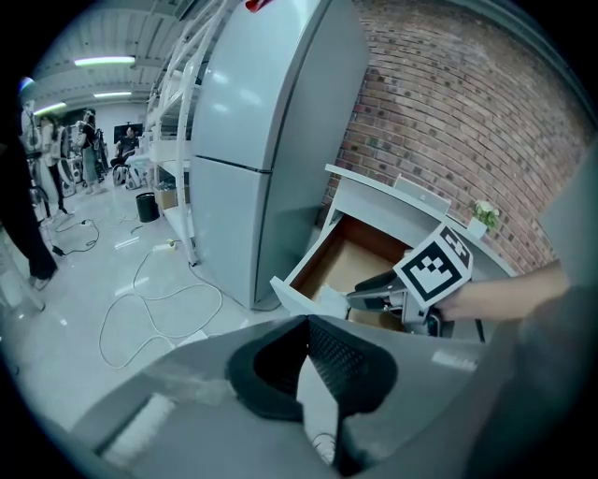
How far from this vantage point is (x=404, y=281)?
14.2 cm

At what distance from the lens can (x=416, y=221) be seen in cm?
23.4

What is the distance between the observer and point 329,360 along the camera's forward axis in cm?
7.5

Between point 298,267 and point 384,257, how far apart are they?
28.1 cm

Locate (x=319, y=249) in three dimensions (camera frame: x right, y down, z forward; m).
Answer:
(0.040, 0.017, 0.333)

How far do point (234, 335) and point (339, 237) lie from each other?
42.2cm

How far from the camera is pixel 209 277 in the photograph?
0.741 metres

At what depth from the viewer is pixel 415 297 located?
12.9 cm

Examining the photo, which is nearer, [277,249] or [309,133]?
[309,133]

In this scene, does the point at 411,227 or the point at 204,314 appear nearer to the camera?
the point at 411,227

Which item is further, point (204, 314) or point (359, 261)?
point (204, 314)

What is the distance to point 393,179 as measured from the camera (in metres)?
0.622

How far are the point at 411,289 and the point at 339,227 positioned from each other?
0.983 ft

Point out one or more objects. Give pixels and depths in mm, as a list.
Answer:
- grey refrigerator (261,141): 289 mm
- open drawer (346,258): 411 mm

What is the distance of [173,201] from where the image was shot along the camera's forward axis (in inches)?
36.85

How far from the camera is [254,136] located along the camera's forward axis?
29.1 cm

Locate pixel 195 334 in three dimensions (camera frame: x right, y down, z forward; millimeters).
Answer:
(-498, 431, 496)

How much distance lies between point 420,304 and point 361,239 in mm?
311
